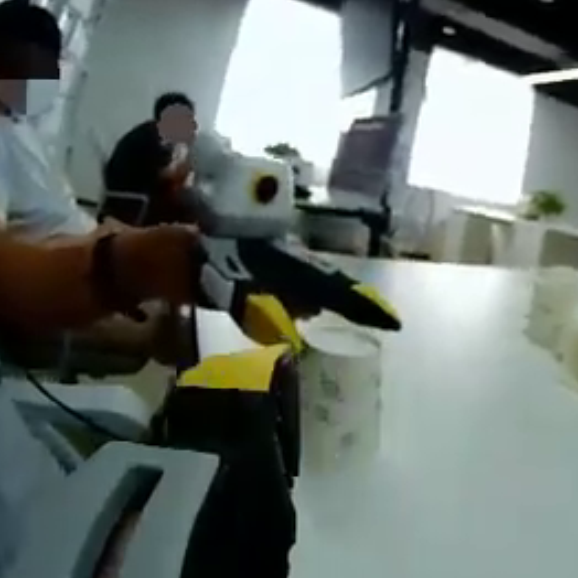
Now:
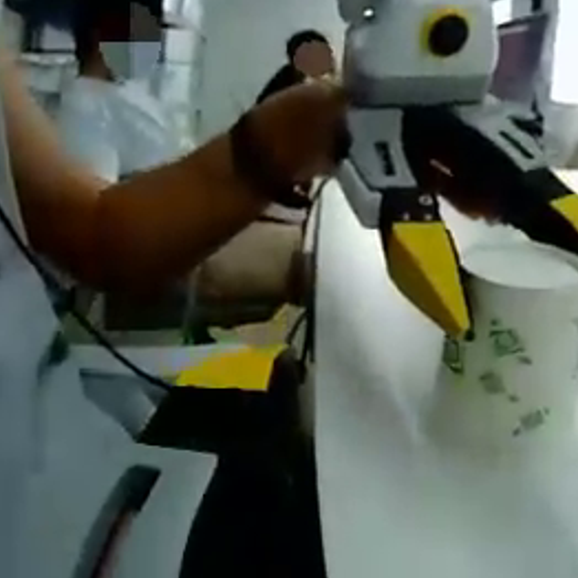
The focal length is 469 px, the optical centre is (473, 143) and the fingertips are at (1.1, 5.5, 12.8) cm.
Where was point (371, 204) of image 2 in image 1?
[226, 288]
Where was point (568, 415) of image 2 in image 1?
[374, 441]
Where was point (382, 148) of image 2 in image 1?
[228, 259]
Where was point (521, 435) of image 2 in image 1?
[341, 452]
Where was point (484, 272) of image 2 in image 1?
[312, 341]
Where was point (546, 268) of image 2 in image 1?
[353, 341]
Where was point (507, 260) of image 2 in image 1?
[326, 335]
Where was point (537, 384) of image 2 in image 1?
[351, 418]
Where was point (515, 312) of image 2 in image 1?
[334, 369]
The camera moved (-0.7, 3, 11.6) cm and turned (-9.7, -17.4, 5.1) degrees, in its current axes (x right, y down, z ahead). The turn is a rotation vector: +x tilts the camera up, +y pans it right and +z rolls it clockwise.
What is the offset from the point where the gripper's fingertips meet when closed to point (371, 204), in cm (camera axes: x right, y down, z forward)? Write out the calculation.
Same point in image 1: (226, 288)
Lens distortion: too large to triangulate
Depth by eye ≈ 19.1 cm
Right of the camera = (x − centre x) × depth ÷ focal length = (371 − 473) × 19.1 ÷ 469 = -4.2 cm
Down from the camera = (y − centre y) × depth ÷ focal length = (204 − 143) × 19.1 ÷ 469 = 2.5 cm
Offset = (right, down, depth) − fingertips = (-4.2, 2.5, 19.1) − (1.1, 5.5, 12.8) = (-5.3, -3.0, 6.3) cm
Between the fingers? no
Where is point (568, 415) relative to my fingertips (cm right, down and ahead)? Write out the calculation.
Same point in image 1: (374, 441)
Lens distortion: too large to triangulate
Depth by eye ≈ 17.8 cm
Right of the camera ≈ 4.2 cm
Down from the camera ≈ 12.0 cm
Offset = (right, down, depth) − fingertips = (4.2, 12.0, 17.8) − (1.1, 5.5, 12.8) = (3.1, 6.5, 5.0) cm
Between the fingers? no
